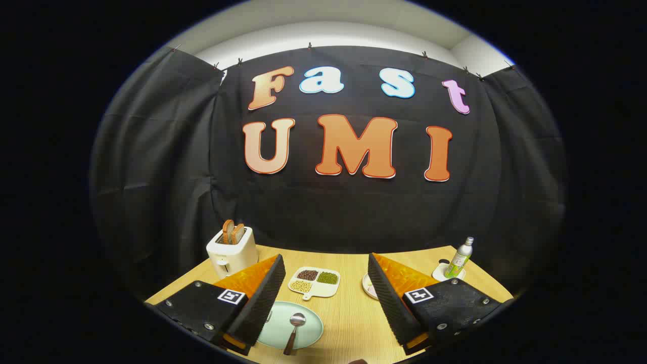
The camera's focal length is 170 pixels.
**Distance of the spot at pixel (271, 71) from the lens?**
~26.9 inches.

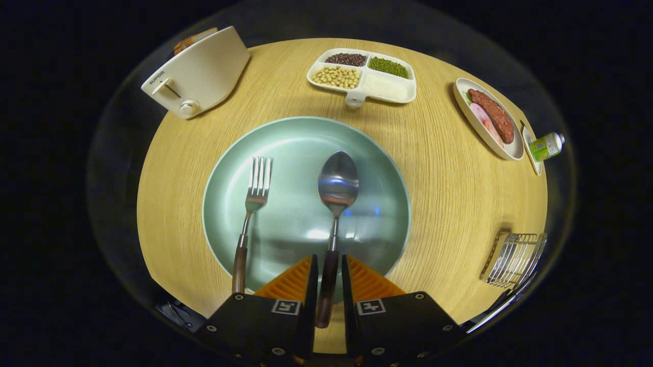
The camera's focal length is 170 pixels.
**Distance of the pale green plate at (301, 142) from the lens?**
~7.0 inches.

